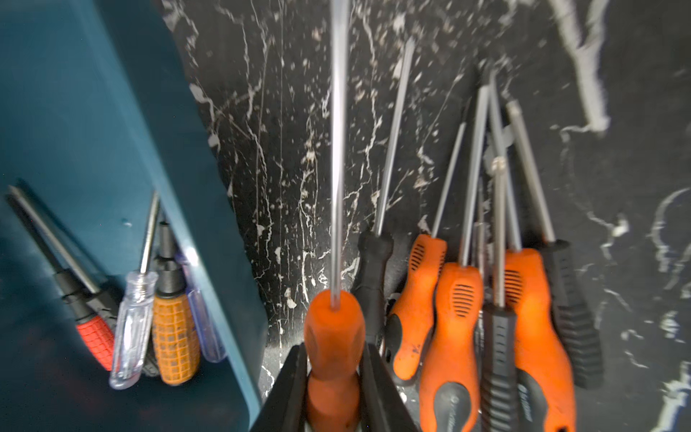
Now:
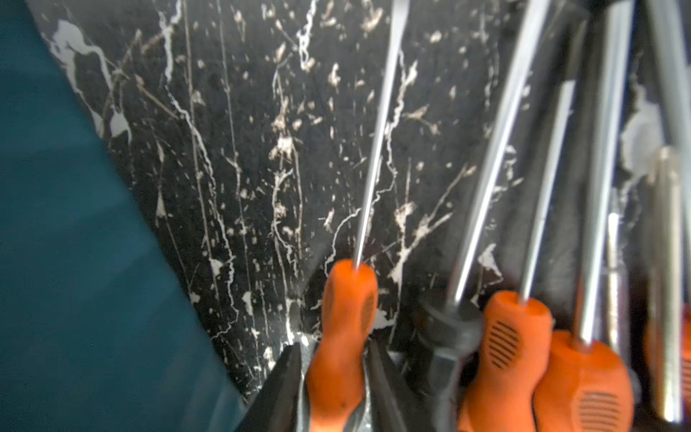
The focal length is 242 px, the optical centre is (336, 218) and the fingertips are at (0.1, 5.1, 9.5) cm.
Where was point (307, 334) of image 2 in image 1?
[315, 277]
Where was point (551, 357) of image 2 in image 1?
[442, 266]
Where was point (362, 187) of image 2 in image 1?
[352, 180]
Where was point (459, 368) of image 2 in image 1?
[382, 269]
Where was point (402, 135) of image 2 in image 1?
[374, 153]
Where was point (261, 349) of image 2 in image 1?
[283, 289]
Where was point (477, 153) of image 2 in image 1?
[414, 163]
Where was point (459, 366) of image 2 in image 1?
[382, 267]
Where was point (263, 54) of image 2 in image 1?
[303, 108]
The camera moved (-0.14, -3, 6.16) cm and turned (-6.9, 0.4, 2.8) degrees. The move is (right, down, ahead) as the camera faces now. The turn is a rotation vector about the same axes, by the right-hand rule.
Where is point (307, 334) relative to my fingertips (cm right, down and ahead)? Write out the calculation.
Same point in image 1: (315, 277)
Lens distortion: small
With the camera's turn undone = (315, 277) rotated by (6.9, -0.4, -2.8) degrees = (316, 248)
Disparity in y = 248 - 334 = -86 px
Pixels from centre = 248 - 218 = 30 px
Depth = (focal length * move down - pixels from centre * move ahead) / disparity = (242 * (-3) - 30 * 6.16) / (-86) = (-726 - 184.8) / (-86) = -910.8 / (-86) = 10.6 cm
Right of the camera: about -1.3 cm
Down from the camera: about 4.7 cm
Offset = (right, down, depth) - fingertips = (-1.3, 4.7, 10.6) - (0.1, 5.1, 9.5) = (-1.4, -0.4, 1.1) cm
Between the fingers? maybe
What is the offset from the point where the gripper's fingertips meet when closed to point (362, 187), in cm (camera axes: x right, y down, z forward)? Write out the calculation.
Same point in image 1: (352, 180)
Lens distortion: small
With the camera's turn undone = (352, 180) rotated by (6.9, -0.4, -2.8) degrees = (348, 149)
Disparity in y = 149 - 187 = -38 px
Pixels from centre = 149 - 218 = -69 px
Depth = (focal length * move down - pixels from centre * move ahead) / disparity = (242 * (-3) - (-69) * 6.16) / (-38) = (-726 - (-425.04)) / (-38) = -300.96 / (-38) = 7.9 cm
Right of the camera = (x - centre x) * depth / focal length = (362 - 336) * 7.9 / 242 = 0.8 cm
Down from the camera = (y - centre y) * depth / focal length = (187 - 218) * 7.9 / 242 = -1.0 cm
Offset = (right, down, depth) - fingertips = (0.8, -1.0, 7.9) - (0.1, 5.1, 9.5) = (0.7, -6.1, -1.6) cm
Between the fingers? no
